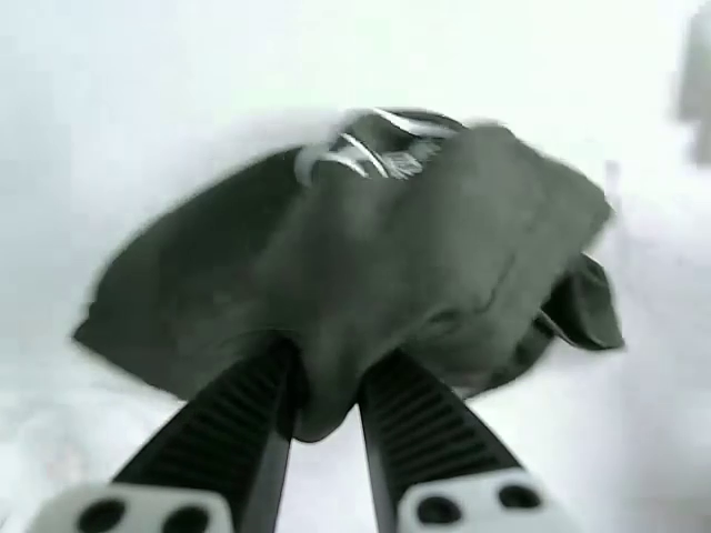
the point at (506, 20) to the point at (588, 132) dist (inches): 2.5
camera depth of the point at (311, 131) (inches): 9.7
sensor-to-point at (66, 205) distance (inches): 10.3
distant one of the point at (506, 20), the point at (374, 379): point at (506, 20)
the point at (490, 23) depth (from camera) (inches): 9.2
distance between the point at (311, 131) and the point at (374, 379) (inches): 6.3
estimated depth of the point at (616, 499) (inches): 10.1
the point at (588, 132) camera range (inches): 9.3
